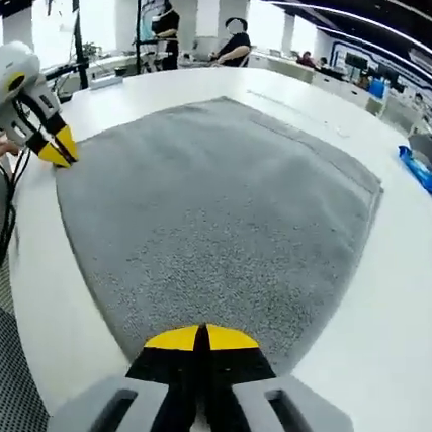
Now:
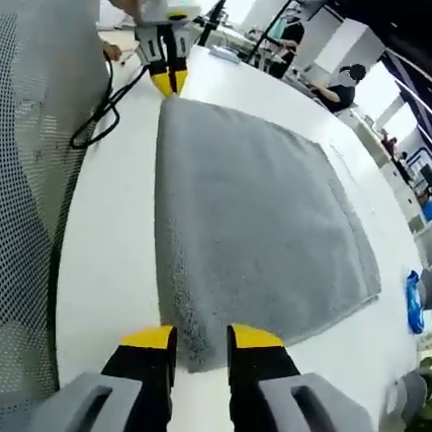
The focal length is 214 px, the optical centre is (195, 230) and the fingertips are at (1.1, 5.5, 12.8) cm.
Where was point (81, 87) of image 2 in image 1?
out of view
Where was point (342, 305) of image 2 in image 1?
[354, 231]
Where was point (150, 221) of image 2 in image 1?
[86, 296]
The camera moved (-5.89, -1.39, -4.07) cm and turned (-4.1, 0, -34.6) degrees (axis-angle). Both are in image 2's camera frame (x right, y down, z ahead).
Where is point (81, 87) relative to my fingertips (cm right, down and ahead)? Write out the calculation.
Same point in image 1: out of view, so can't triangulate
Depth by eye ≈ 17.8 cm
Right of the camera ≈ -13.1 cm
Down from the camera ≈ -16.5 cm
Offset = (right, down, depth) − fingertips = (-13.1, -16.5, 17.8) − (1.1, 5.5, 12.8) = (-14.2, -22.0, 5.0) cm
Would the fingertips close on that exact spot? no
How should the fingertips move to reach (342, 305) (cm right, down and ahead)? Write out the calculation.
Same point in image 1: (354, 231)
Lens distortion: too large to triangulate
Depth by eye ≈ 20.9 cm
Right of the camera ≈ 18.4 cm
Down from the camera ≈ 9.3 cm
Offset = (right, down, depth) − fingertips = (18.4, 9.3, 20.9) − (1.1, 5.5, 12.8) = (17.3, 3.8, 8.1) cm
Would the fingertips close on that exact spot? no
